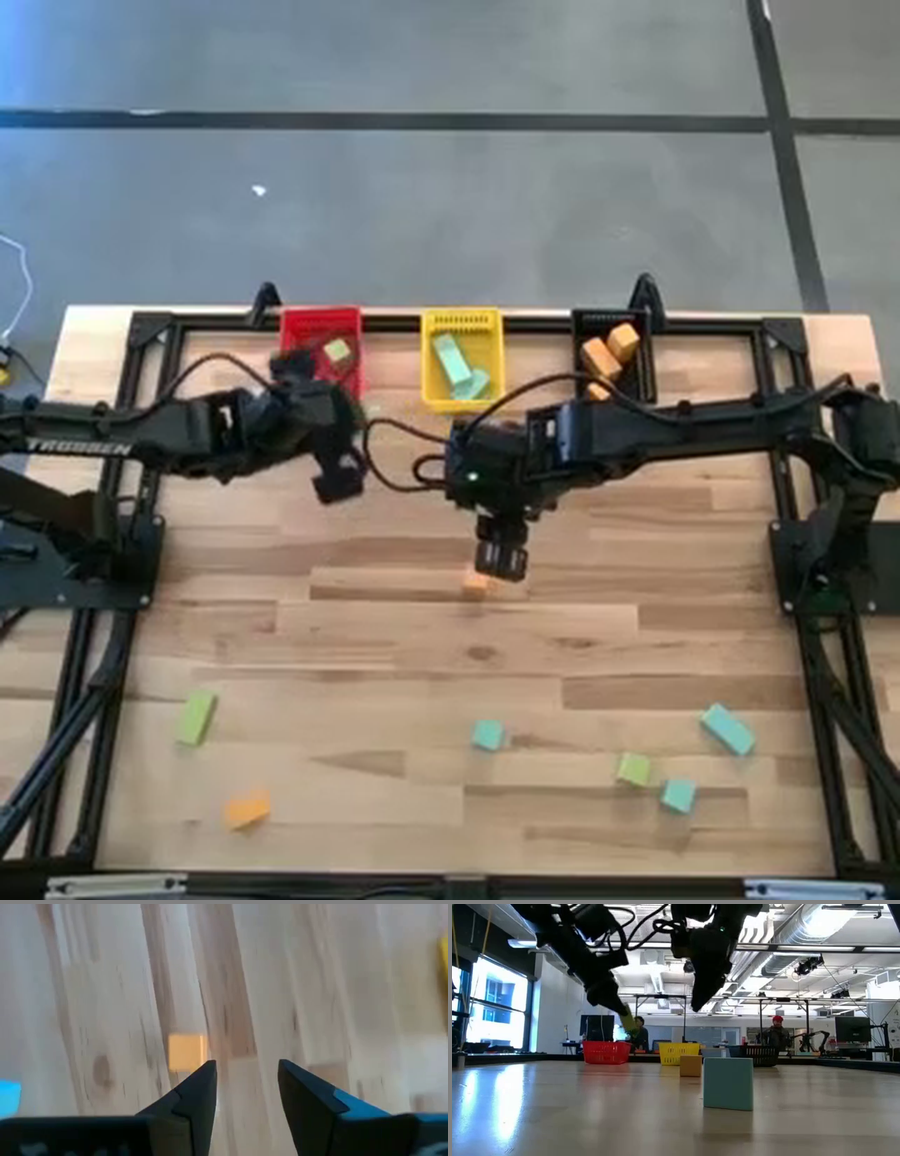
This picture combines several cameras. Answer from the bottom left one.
Q1. To grasp the orange cube near 186,1052, what opening width is needed?
A1. 0.032 m

Q2. Estimate how far from the lens the orange cube near 186,1052 is.
A2. 0.187 m

